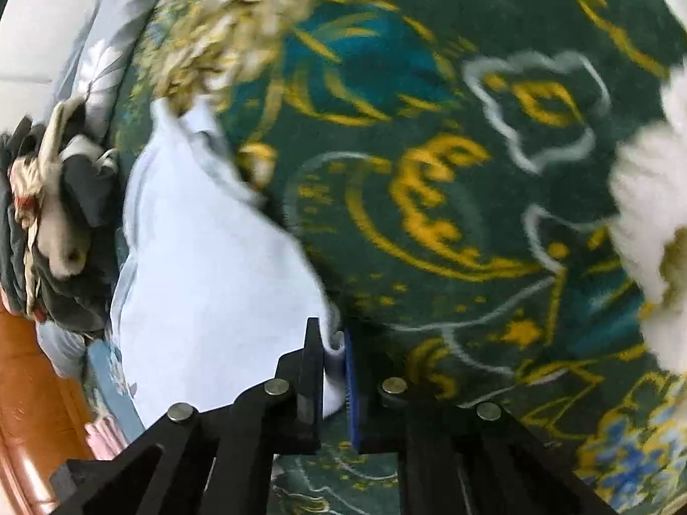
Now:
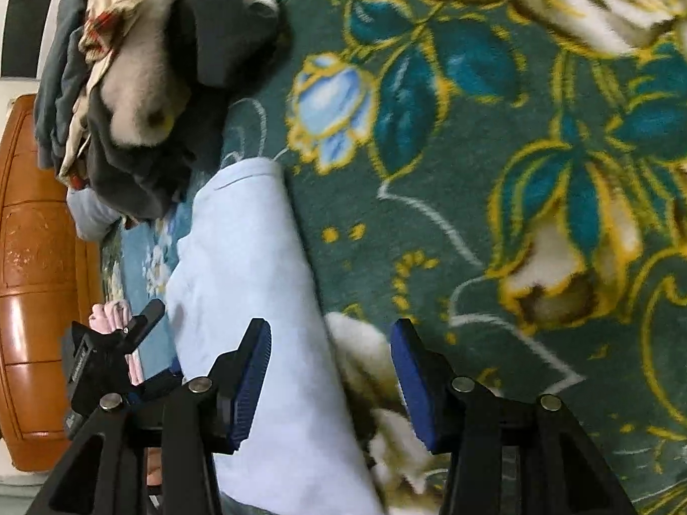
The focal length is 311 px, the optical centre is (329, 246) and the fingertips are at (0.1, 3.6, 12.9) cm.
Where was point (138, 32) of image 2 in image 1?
[47, 204]
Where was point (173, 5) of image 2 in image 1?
[60, 183]
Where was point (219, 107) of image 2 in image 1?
[109, 236]
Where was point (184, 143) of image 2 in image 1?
[96, 266]
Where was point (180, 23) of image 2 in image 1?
[68, 193]
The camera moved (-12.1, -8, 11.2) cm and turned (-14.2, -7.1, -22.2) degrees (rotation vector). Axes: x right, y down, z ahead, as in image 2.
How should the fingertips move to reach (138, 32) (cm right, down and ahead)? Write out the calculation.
Same point in image 1: (47, 204)
Lens distortion: too large to triangulate
Estimated depth: about 16.7 cm
Right of the camera: about -15.3 cm
Down from the camera: about -17.1 cm
From the fingertips = (right, down, depth) - fingertips = (-15.3, -17.1, 16.7) - (0.1, 3.6, 12.9) = (-15.4, -20.7, 3.8) cm
Would closing now pinch that exact spot? no
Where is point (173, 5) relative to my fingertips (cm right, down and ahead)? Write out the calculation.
Same point in image 1: (60, 183)
Lens distortion: too large to triangulate
Estimated depth: about 16.4 cm
Right of the camera: about -12.2 cm
Down from the camera: about -18.9 cm
From the fingertips = (right, down, depth) - fingertips = (-12.2, -18.9, 16.4) - (0.1, 3.6, 12.9) = (-12.3, -22.5, 3.5) cm
Would closing now pinch that exact spot? no
